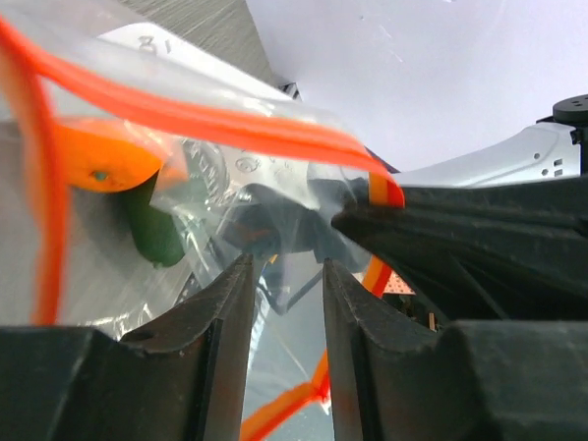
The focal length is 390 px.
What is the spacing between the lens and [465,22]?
519 millimetres

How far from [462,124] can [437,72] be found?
4.04 inches

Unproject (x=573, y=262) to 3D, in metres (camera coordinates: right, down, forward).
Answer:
(0.075, 0.011, 0.103)

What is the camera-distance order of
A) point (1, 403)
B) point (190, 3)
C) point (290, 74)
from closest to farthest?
point (1, 403)
point (190, 3)
point (290, 74)

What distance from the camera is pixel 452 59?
0.56 metres

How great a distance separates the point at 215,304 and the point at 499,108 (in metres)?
0.63

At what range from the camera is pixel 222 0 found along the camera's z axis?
0.45 metres

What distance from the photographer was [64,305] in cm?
22.1

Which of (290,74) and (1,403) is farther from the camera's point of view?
(290,74)

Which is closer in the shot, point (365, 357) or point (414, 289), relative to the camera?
point (365, 357)

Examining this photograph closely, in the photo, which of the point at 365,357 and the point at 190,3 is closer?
the point at 365,357

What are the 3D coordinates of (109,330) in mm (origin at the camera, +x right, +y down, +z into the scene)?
(-119, 71, 247)

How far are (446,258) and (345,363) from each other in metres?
0.06

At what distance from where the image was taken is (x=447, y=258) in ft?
0.41

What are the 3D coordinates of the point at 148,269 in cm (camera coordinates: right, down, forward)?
(-10.8, 3.7, 28.6)

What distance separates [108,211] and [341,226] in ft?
0.63

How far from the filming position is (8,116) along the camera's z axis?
20.5cm

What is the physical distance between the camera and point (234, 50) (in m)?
0.46

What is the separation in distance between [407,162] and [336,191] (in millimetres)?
600

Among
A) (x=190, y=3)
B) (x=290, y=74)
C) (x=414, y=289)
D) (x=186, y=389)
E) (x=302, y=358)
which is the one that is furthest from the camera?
(x=290, y=74)

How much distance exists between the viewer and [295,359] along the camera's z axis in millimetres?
497

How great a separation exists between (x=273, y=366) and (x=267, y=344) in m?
0.03

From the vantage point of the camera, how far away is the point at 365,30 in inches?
21.76
